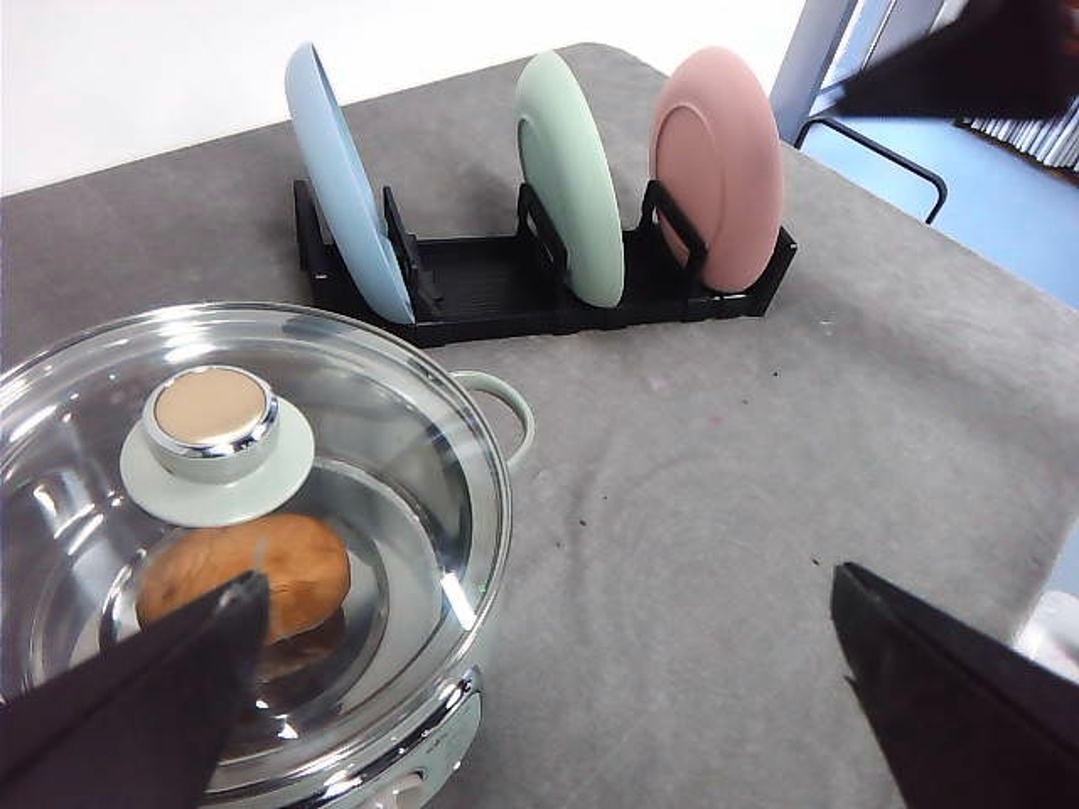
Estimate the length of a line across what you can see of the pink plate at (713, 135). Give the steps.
Physical size ≈ 19.1 cm
Opposite edges: (716, 48), (716, 289)
Size in the image = 289 − 48 = 241 px
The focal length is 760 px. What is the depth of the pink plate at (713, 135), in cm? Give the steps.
Depth = focal length × physical size / size in the image = 760 × 19.1 / 241 = 60.2 cm
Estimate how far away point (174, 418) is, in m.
0.28
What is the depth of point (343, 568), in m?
0.37
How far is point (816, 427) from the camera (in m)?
0.63
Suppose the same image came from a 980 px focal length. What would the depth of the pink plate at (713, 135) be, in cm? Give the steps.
Depth = focal length × physical size / size in the image = 980 × 19.1 / 241 = 77.7 cm
